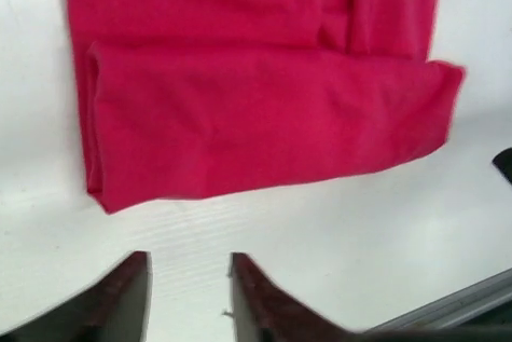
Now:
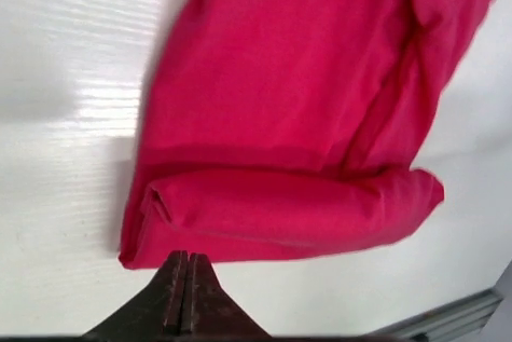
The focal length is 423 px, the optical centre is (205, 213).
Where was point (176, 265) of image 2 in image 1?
on the gripper
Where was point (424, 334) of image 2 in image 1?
out of view
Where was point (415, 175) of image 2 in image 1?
[427, 64]
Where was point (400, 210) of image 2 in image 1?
[410, 101]
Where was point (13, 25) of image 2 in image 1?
out of view
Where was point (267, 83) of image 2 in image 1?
out of view
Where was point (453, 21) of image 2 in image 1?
out of view
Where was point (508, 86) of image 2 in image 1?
out of view
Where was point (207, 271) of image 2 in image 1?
on the gripper
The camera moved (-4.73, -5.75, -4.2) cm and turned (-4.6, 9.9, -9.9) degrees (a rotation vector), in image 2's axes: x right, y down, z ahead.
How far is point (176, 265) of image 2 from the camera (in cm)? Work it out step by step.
In image 1: it moves with the camera, so can't triangulate
Estimated depth ≈ 12.6 cm
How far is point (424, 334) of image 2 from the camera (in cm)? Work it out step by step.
In image 1: out of view, so can't triangulate
Estimated depth ≈ 56.9 cm
